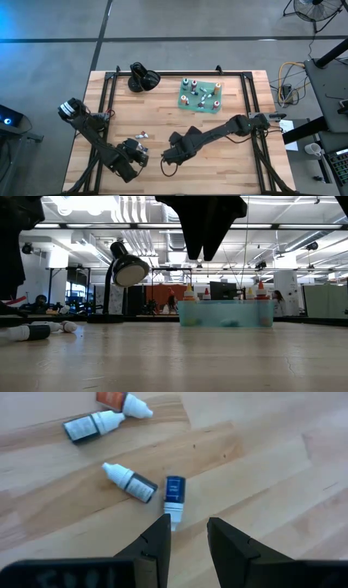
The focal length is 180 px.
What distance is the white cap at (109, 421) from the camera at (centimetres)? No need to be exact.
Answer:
15
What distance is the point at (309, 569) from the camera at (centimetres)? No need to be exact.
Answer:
4
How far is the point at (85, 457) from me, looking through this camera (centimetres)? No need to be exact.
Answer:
15
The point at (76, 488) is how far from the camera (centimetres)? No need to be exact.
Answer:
15
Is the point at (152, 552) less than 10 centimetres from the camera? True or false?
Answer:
True
